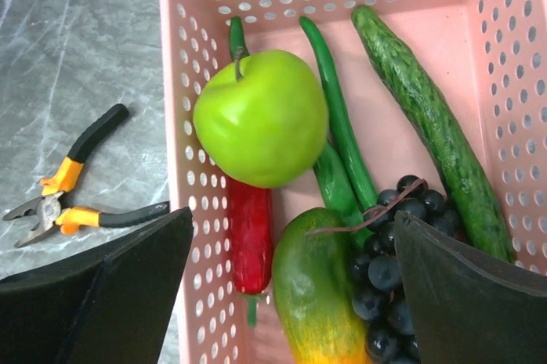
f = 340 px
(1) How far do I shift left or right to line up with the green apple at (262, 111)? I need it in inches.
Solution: About 0.6 in to the left.
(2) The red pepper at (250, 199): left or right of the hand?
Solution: Left, I think.
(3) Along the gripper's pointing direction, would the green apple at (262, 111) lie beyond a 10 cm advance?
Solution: no
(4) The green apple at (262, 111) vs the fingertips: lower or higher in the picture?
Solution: In the picture, the green apple at (262, 111) appears higher than the fingertips.
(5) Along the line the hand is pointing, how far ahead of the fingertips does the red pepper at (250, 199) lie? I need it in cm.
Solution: 5.7 cm or so.
